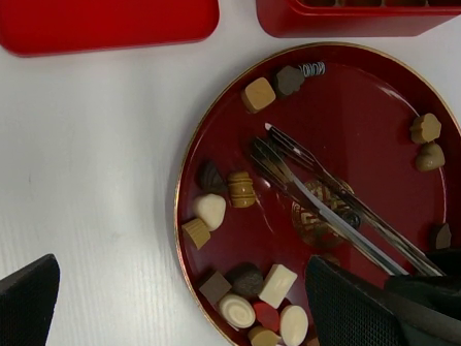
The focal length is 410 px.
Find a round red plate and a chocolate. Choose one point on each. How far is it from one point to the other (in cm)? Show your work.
Round red plate: at (351, 114), depth: about 38.5 cm
Chocolate: at (245, 277), depth: about 35.8 cm
Gap in the image plane: about 18.4 cm
Depth gap = 38.5 - 35.8 = 2.7 cm
Distance = sqrt(gap in the image plane^2 + depth gap^2) = sqrt(18.4^2 + 2.7^2) = 18.6 cm
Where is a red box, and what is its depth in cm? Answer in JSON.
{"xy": [285, 18], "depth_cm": 33.2}
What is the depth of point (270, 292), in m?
0.365
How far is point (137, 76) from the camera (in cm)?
34.5
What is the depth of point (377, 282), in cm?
40.6
